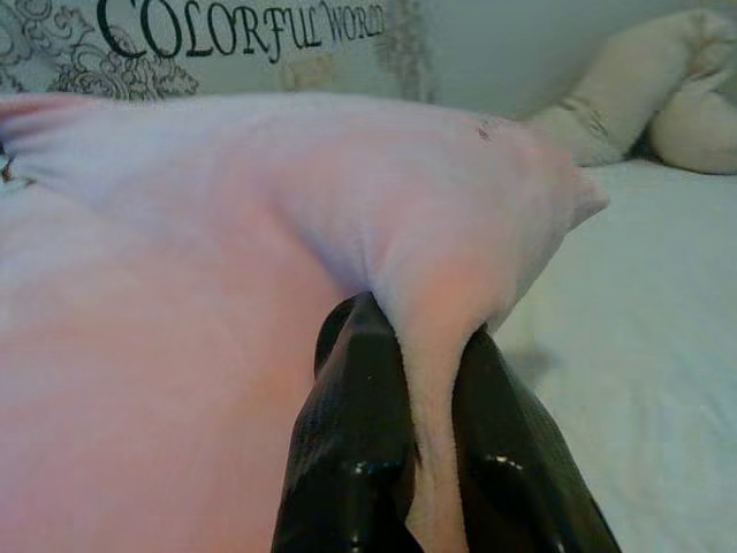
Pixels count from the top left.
Tell me the distance from the viewpoint to the point at (600, 51). Give it in centimeters.
It's 98.2 cm away.

quick check: the point at (413, 364) or the point at (631, 334) closer to cam?
The point at (413, 364), by the look of it.

The point at (54, 90) closer than 90 cm to the lens? Answer yes or no.
Yes.

